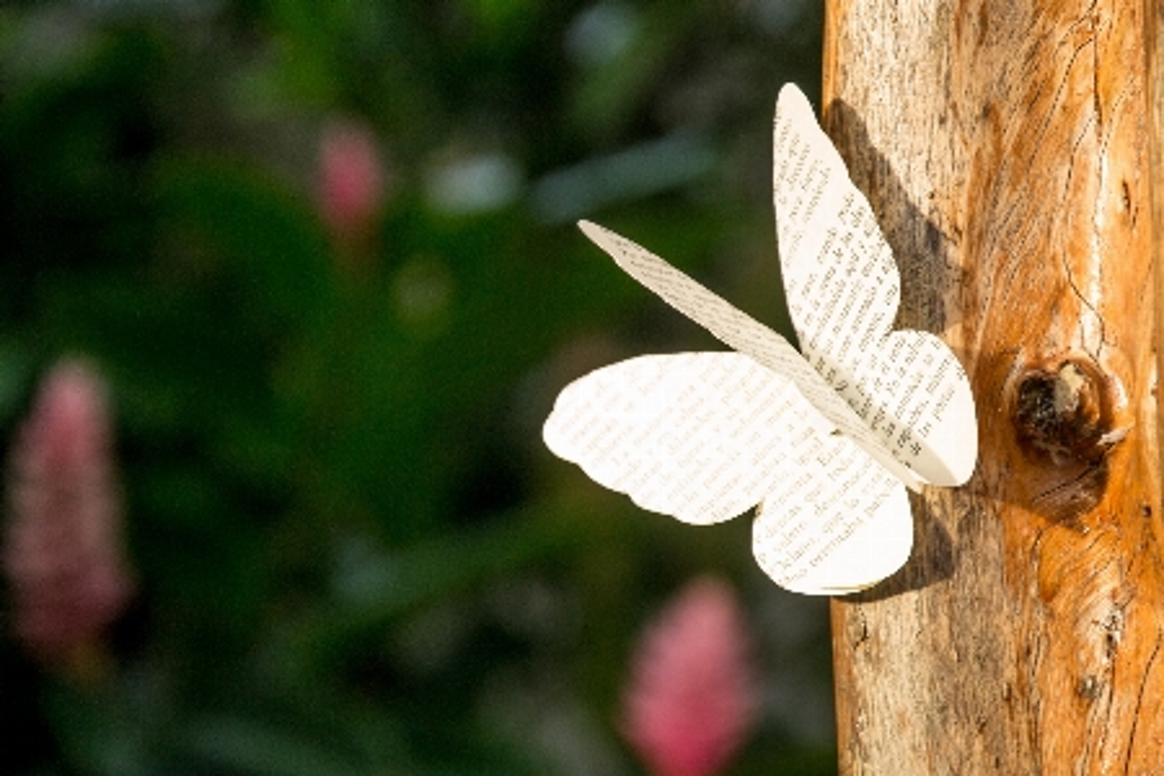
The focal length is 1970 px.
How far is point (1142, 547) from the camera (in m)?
0.42
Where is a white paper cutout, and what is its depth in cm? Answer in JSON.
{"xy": [787, 397], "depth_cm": 41.7}
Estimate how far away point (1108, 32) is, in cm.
42.1
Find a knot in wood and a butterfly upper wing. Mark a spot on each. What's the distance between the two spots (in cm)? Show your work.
Knot in wood: pixel (1064, 412), depth ≈ 41.1 cm
Butterfly upper wing: pixel (862, 309), depth ≈ 41.0 cm
Difference in the image plane ≈ 4.8 cm
Depth difference = 41.1 - 41.0 = 0.1 cm
Straight-line distance = √(difference in the image plane² + depth difference²) = √(4.8² + 0.1²) = 4.8 cm
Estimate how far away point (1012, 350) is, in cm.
41.9
